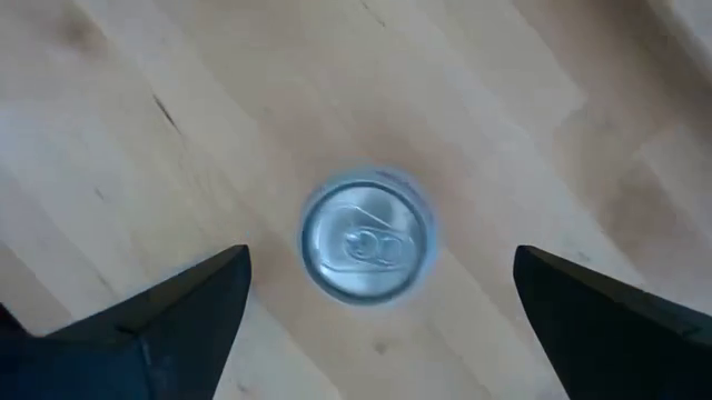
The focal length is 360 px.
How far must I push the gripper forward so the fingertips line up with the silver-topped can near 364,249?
That'd be 14.5 cm.

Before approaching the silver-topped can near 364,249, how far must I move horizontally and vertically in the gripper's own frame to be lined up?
It's 0.5 cm left and 7.3 cm down in the gripper's frame.

